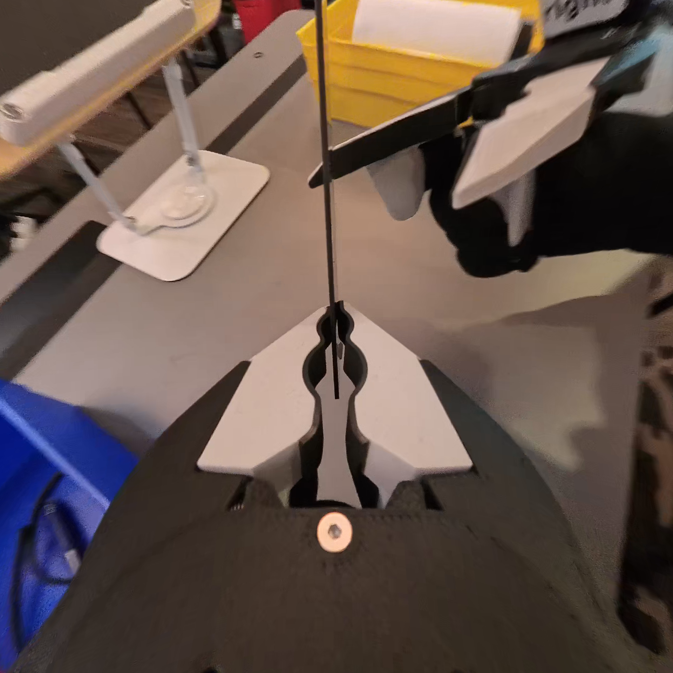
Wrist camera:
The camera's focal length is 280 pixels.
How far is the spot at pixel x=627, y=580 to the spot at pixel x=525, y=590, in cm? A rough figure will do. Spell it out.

Thirty centimetres.

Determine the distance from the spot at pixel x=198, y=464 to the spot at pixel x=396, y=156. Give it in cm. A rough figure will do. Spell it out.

Nineteen centimetres.

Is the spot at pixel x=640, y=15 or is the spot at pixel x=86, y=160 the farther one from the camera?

The spot at pixel x=86, y=160.

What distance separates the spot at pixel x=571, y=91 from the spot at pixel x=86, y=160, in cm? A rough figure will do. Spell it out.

Two hundred twenty-two centimetres.

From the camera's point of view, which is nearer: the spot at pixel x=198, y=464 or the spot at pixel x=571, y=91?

The spot at pixel x=198, y=464.

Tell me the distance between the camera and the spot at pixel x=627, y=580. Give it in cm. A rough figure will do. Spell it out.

Twenty-two centimetres.

